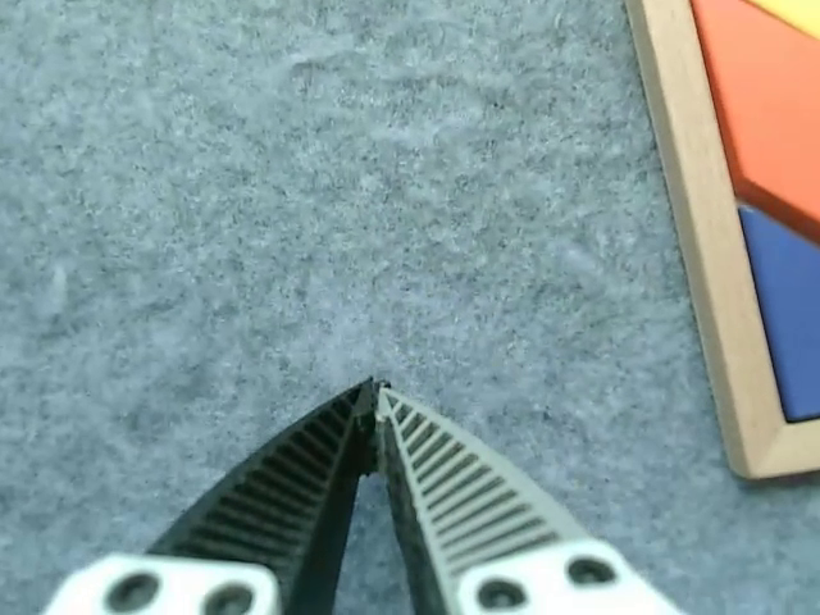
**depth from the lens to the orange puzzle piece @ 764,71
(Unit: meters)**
about 0.127 m

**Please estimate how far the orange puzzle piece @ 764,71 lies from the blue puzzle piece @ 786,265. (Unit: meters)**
about 0.043 m

